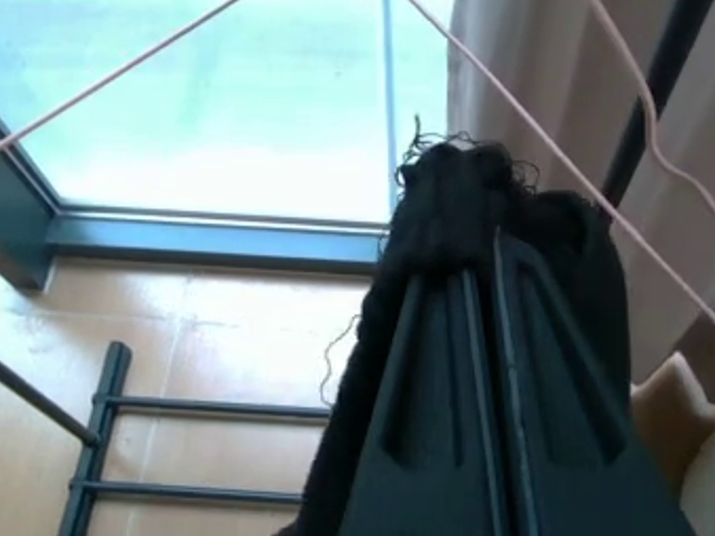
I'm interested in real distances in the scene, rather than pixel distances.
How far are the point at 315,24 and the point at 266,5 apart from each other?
0.077m

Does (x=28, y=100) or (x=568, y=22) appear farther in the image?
(x=28, y=100)

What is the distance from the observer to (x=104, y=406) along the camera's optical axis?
134.9cm

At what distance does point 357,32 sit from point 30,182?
2.630ft

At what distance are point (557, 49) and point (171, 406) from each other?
1017 millimetres

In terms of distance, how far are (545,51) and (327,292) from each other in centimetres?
88.6

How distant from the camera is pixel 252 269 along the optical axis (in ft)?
4.957

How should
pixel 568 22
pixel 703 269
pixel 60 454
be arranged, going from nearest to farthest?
pixel 568 22 → pixel 703 269 → pixel 60 454

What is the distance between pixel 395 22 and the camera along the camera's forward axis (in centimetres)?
105.5

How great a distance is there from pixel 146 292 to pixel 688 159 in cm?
113.5

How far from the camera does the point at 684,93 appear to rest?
667 millimetres

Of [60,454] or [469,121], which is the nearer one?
[469,121]

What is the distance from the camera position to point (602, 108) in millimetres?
716

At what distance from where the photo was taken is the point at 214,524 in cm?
124.6

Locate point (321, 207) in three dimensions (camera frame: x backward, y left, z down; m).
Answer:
(-1.517, 0.077, -0.132)

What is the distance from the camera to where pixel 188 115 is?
51.71 inches

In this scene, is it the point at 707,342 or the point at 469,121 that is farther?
the point at 707,342

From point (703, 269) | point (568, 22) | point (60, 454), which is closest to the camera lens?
point (568, 22)

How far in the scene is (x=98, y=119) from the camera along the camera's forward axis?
1.355m

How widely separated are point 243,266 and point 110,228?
0.303 meters

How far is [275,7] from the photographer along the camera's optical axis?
3.464 feet

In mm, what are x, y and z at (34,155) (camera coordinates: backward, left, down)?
(-1462, 660, -231)

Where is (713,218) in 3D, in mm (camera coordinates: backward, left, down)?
(-800, -441, -62)
